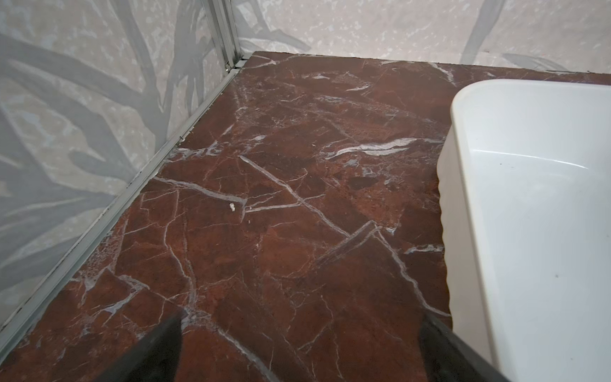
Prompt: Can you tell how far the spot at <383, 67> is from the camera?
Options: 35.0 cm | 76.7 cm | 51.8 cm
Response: 35.0 cm

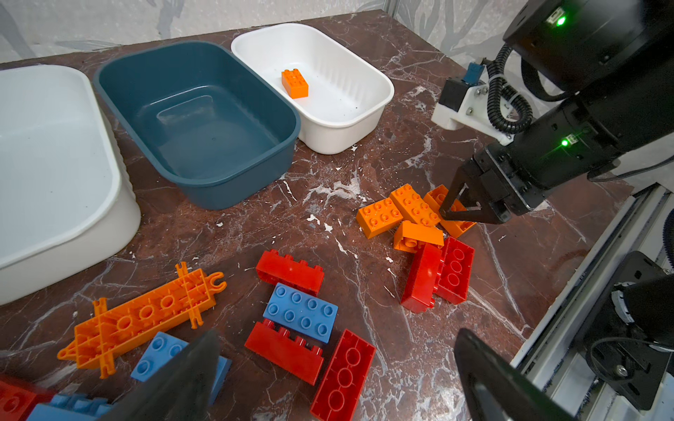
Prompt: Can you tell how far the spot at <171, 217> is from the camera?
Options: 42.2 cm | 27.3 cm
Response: 27.3 cm

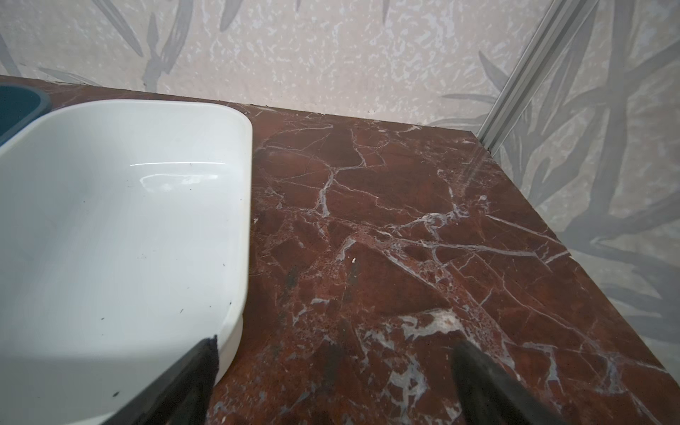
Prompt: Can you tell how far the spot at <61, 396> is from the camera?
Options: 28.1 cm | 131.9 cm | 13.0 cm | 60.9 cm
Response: 13.0 cm

